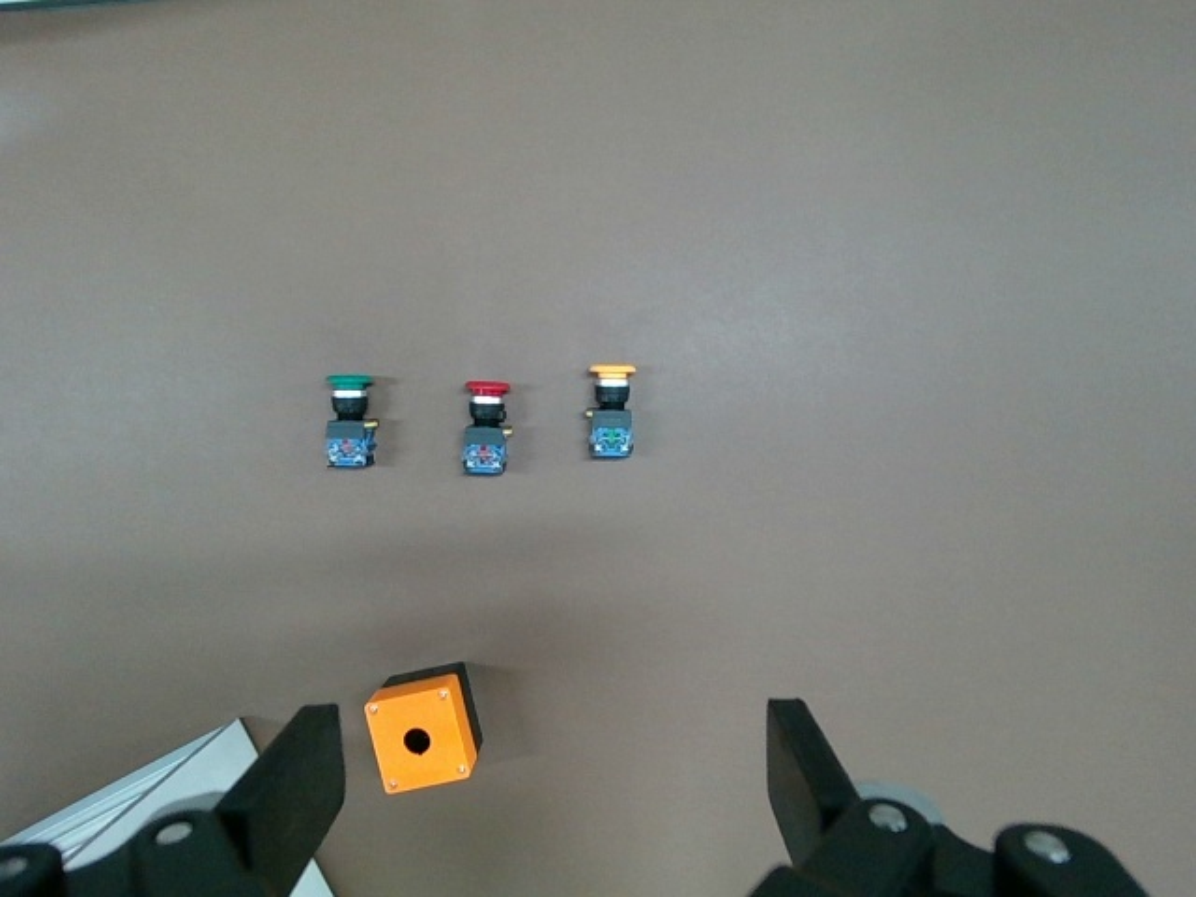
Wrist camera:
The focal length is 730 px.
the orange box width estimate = 3 in
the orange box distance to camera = 23 in
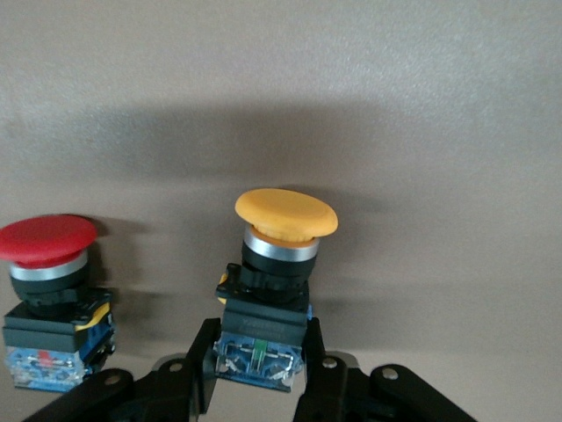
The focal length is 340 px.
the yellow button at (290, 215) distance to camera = 5 in
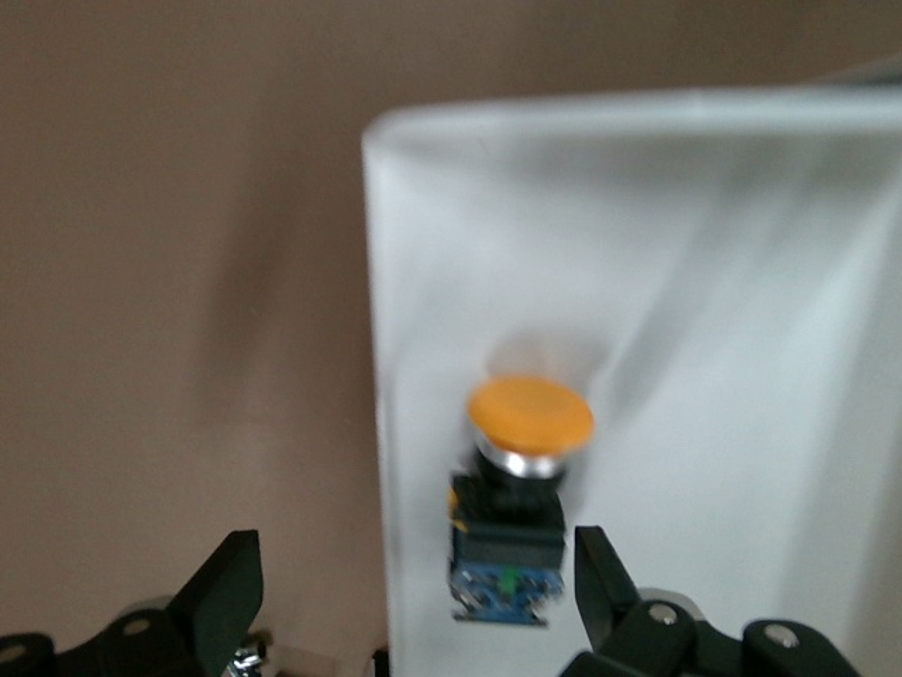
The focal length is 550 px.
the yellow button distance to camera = 7 in
